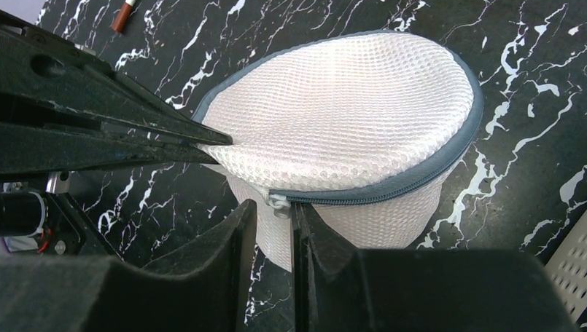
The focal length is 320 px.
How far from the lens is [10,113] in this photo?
11.8 centimetres

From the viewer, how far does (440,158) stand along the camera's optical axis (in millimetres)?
138

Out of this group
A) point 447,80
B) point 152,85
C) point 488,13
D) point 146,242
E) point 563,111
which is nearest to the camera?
point 447,80

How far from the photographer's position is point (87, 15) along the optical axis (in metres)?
0.486

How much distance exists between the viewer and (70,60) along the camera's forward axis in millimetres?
135

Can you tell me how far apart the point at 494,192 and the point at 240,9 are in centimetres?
32.7

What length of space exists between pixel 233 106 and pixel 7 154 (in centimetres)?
10.6

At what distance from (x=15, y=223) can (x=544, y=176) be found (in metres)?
0.592

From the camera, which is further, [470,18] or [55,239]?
[55,239]

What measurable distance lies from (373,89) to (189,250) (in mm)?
140

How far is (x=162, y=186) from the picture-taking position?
384mm

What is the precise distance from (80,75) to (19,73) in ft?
0.059

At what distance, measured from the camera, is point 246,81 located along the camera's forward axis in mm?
198

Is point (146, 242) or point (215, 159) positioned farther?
point (146, 242)

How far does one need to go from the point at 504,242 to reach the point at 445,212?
0.047 metres

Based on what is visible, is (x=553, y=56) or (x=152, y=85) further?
(x=152, y=85)

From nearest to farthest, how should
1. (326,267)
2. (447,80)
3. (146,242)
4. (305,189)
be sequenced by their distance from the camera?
1. (326,267)
2. (305,189)
3. (447,80)
4. (146,242)

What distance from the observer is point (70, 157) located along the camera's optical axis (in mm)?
121

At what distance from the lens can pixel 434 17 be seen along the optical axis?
286 mm

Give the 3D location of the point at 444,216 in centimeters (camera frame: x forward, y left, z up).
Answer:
(26.3, -12.5, -4.2)

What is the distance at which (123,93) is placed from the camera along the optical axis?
12.9 centimetres

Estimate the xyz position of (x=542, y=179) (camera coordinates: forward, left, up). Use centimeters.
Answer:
(24.1, -19.0, -1.0)

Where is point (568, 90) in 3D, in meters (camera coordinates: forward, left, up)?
(0.242, -0.210, 0.058)
